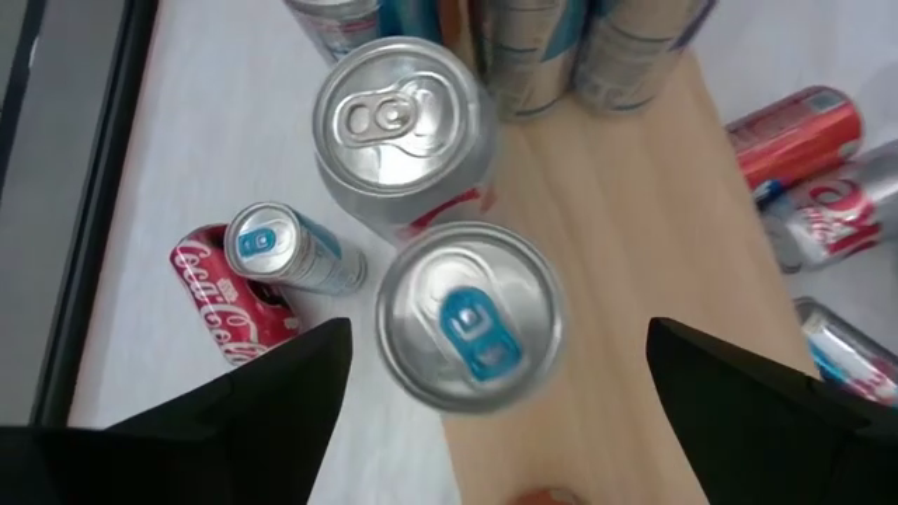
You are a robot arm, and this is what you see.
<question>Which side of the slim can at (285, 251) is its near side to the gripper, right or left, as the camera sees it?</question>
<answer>right</answer>
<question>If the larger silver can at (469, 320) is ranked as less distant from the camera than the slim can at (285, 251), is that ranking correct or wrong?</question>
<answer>correct</answer>
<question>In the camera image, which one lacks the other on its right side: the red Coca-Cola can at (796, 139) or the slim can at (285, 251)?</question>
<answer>the red Coca-Cola can</answer>
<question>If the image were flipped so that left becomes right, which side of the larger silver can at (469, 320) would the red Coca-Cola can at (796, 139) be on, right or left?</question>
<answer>left</answer>
